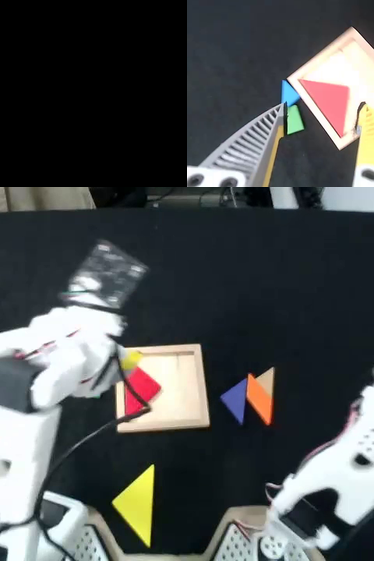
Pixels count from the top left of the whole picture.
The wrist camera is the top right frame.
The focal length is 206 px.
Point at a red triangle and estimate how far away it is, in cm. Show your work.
Pixel: (328, 98)
Endpoints: (319, 109), (348, 88)
Span in the image = √((348 − 319)² + (109 − 88)²) = 36 px
Actual span ≈ 5.1 cm
Depth = focal length × actual span ÷ span in the image = 206 × 5.1 ÷ 36 = 29.2 cm
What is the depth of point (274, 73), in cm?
32.3
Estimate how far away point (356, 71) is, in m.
0.297
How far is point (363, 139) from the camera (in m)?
0.098
